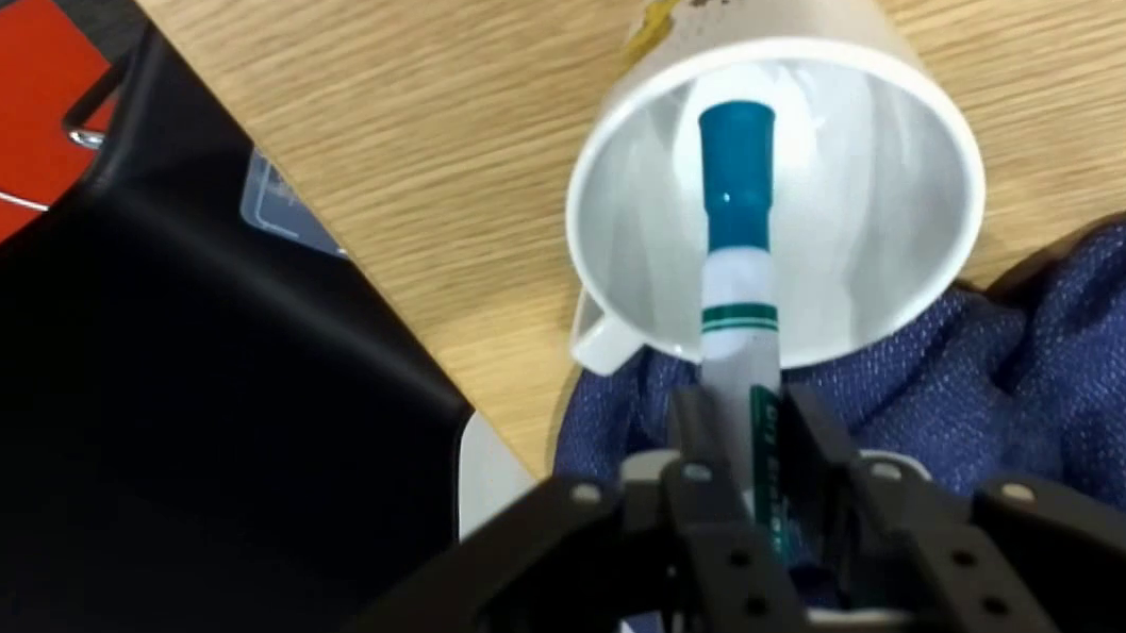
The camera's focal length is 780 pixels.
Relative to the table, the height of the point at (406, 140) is 0.0 inches.
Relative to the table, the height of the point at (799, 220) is 2.2 inches.
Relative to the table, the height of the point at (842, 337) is 3.3 inches.
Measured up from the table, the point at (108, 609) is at 1.0 inches.
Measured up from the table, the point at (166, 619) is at 0.7 inches.
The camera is 9.3 inches above the table.
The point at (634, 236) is 3.0 inches above the table.
